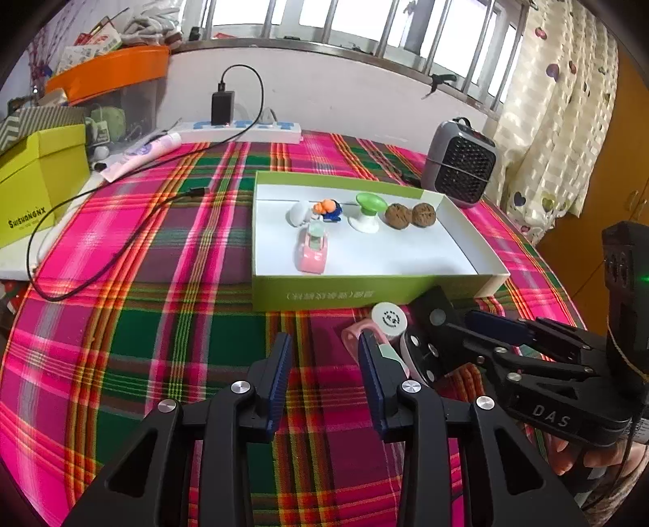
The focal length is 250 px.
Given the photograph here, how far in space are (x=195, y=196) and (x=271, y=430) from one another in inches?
9.94

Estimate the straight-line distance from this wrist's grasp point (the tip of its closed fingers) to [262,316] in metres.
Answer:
0.054

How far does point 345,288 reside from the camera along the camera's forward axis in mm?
160

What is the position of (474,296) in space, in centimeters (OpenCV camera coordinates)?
(14.8, 2.0, 21.4)

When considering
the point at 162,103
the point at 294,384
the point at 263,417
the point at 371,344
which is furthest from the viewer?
the point at 162,103

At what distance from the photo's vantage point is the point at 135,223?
0.652 feet

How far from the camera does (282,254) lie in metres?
0.206

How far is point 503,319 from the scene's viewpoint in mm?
153

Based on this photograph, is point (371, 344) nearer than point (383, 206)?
Yes

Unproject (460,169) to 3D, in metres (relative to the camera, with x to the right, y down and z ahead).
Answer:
(0.207, -0.161, 0.313)

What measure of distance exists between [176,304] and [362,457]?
0.513ft

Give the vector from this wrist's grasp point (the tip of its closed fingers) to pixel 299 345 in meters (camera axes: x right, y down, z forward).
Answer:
(-0.015, 0.010, 0.025)

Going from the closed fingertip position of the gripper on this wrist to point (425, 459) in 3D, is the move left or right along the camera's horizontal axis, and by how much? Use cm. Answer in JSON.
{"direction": "right", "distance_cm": 2.5}

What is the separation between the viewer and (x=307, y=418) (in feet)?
0.407

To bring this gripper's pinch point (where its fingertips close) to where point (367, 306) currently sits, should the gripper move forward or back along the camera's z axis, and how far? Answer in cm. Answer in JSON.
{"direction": "forward", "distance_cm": 5.2}

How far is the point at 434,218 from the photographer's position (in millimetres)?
273

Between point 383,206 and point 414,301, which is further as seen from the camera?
point 383,206

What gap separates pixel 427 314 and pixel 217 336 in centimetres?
14.7

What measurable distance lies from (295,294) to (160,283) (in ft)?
0.356

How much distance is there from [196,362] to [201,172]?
25.8cm

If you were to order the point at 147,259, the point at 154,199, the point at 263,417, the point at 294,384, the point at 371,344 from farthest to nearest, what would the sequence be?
1. the point at 154,199
2. the point at 147,259
3. the point at 294,384
4. the point at 371,344
5. the point at 263,417

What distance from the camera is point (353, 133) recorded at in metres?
0.566

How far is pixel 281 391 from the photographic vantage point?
0.275ft

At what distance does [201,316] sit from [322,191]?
7.12 inches

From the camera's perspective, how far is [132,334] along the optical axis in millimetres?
130

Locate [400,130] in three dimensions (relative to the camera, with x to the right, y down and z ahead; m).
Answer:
(0.205, -0.391, 0.571)

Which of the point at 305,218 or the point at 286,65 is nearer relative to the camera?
the point at 305,218
